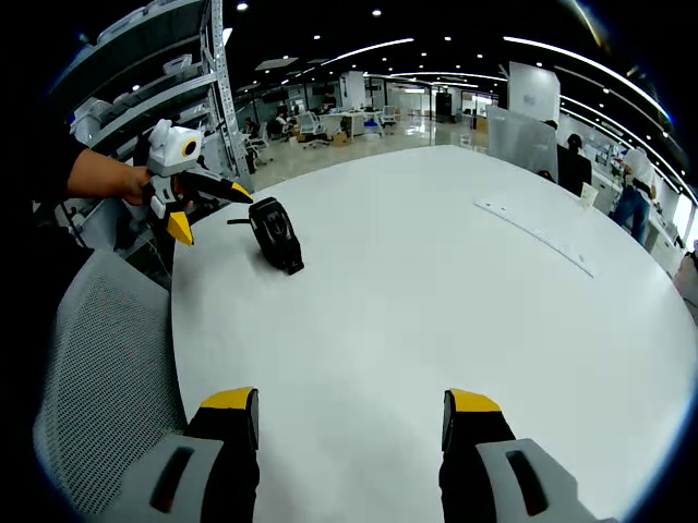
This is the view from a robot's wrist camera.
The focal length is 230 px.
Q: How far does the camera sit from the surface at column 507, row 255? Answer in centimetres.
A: 28.1 centimetres
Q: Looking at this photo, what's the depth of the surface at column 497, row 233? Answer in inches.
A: 12.6 inches
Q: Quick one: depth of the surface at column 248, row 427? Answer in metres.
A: 0.066 metres
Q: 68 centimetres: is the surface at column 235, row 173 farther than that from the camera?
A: yes
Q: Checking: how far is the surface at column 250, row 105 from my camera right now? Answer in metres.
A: 4.146 metres
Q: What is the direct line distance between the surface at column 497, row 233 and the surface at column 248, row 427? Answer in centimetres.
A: 39.7 centimetres
